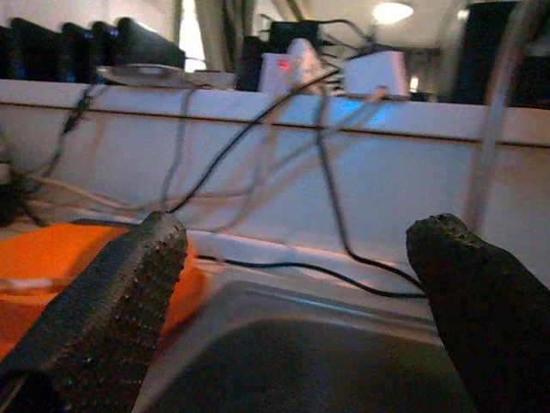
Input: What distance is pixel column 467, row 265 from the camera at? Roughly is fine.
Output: Around 8 centimetres.
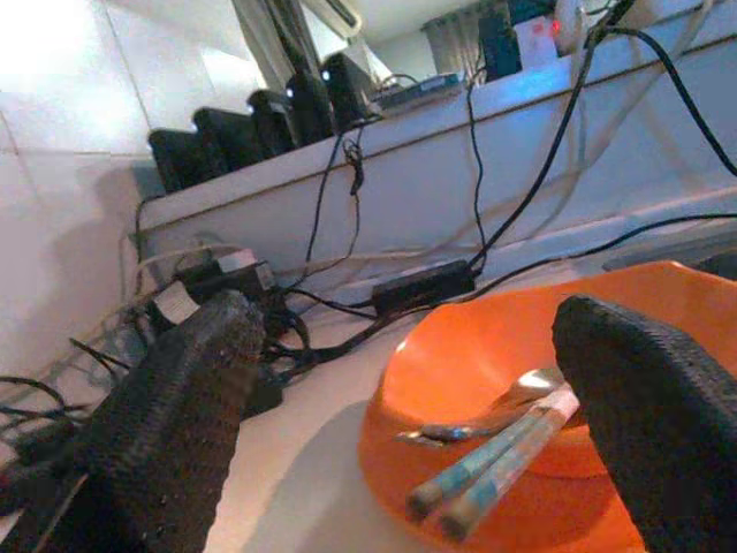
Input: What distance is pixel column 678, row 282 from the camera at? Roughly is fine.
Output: Around 27 centimetres.
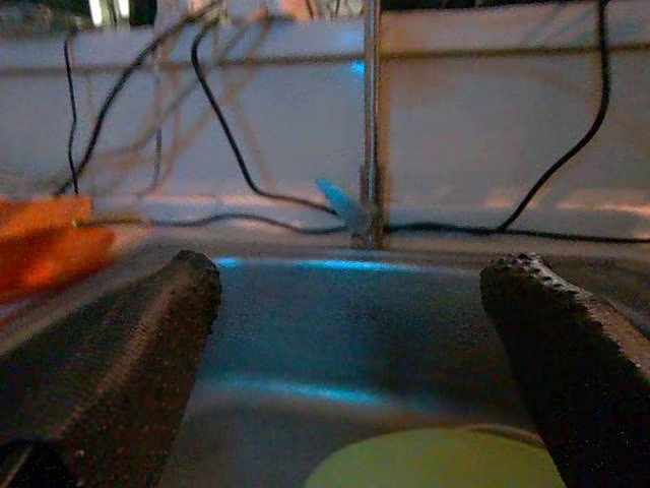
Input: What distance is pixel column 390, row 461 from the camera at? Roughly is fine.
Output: Around 31 centimetres.
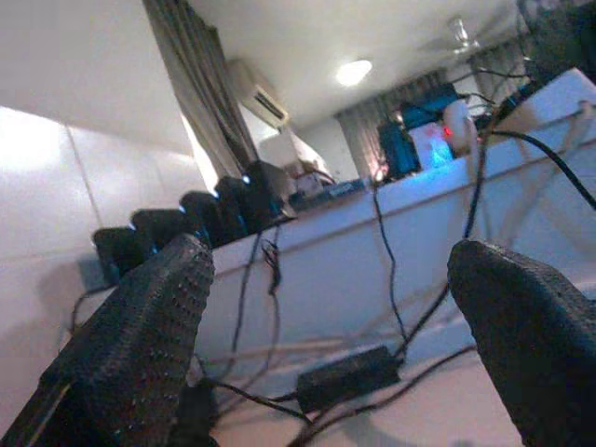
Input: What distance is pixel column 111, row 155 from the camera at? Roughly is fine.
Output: Around 89 centimetres.
